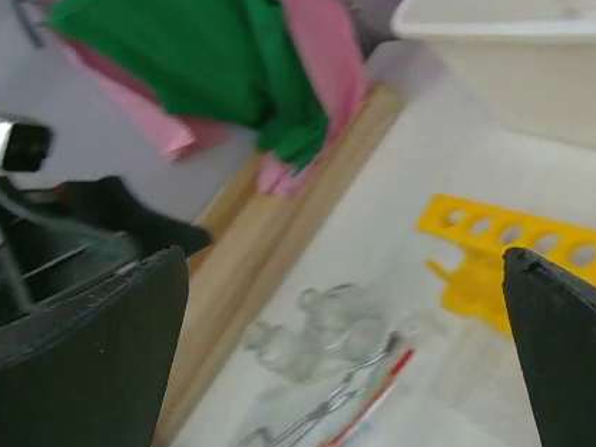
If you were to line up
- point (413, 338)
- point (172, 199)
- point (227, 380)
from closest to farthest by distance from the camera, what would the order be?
point (413, 338) → point (227, 380) → point (172, 199)

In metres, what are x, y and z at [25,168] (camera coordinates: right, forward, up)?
(-0.215, 0.460, 0.044)

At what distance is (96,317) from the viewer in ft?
0.33

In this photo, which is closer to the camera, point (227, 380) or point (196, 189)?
point (227, 380)

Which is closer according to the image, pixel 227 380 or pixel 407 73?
pixel 227 380

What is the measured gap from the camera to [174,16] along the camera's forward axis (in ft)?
2.37

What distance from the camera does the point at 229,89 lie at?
2.652 feet

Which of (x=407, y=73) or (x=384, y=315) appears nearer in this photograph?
(x=384, y=315)

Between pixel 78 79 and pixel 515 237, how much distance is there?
0.66 m

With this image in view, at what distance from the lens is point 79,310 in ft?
0.34

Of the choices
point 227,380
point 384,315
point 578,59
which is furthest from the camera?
point 227,380

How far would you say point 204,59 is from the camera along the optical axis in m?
0.77

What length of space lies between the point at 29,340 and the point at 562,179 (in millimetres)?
521

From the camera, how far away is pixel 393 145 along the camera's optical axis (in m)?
0.76

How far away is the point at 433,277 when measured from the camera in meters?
0.57

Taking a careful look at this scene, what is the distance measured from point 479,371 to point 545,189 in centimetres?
18.9

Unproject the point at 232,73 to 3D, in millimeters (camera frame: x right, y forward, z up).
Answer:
(-90, 785, 210)

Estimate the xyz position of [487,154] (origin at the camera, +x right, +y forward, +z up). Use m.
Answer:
(0.214, 0.611, 0.078)

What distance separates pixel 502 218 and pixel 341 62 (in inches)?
15.45

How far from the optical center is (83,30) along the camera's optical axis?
0.74m

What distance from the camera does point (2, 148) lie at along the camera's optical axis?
17.26 inches

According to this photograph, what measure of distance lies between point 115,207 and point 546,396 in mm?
419
